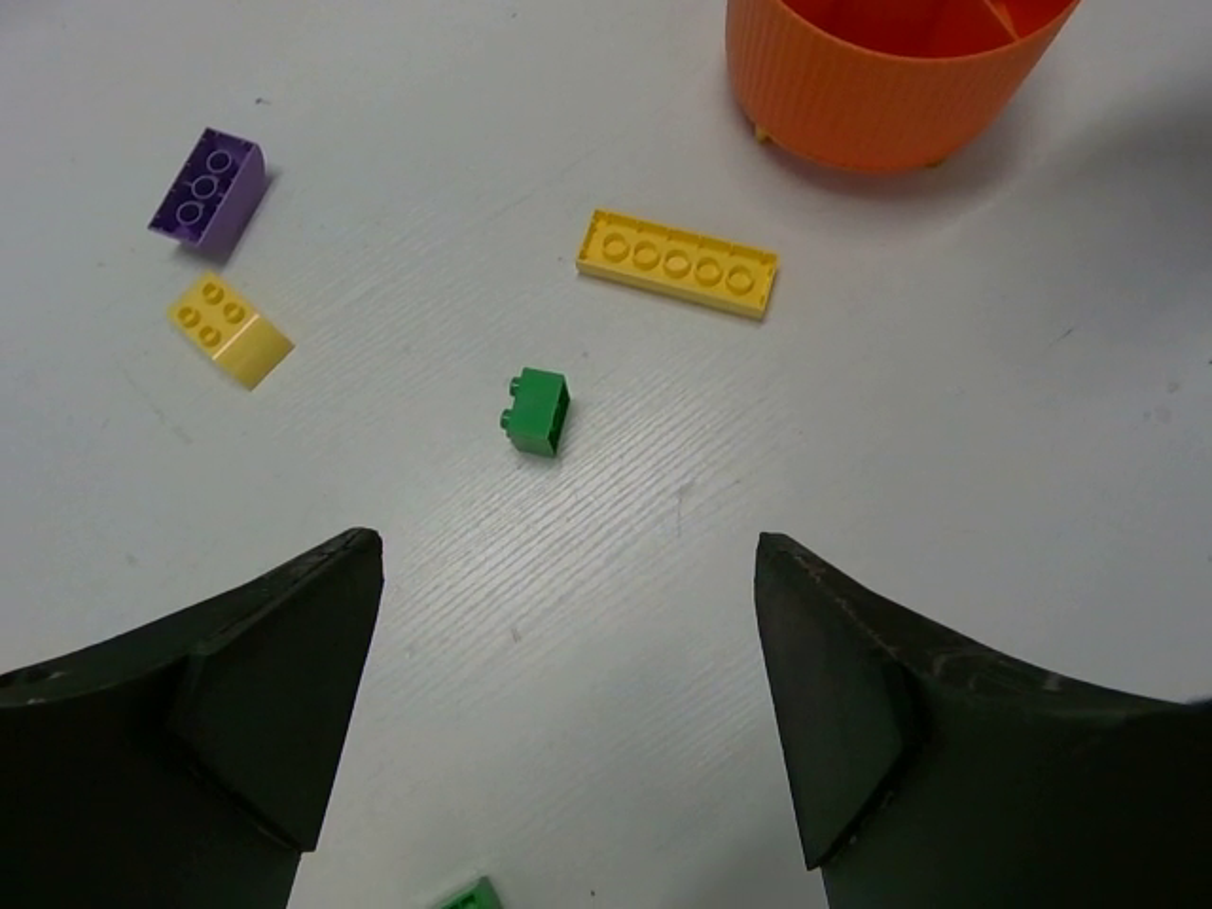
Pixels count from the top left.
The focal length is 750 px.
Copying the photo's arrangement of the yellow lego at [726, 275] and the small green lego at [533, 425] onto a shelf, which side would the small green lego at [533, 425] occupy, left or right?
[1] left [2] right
[1] left

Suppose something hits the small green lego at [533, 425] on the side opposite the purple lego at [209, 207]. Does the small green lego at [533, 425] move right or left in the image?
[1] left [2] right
[1] left

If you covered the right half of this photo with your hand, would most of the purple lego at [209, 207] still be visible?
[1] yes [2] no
[1] yes

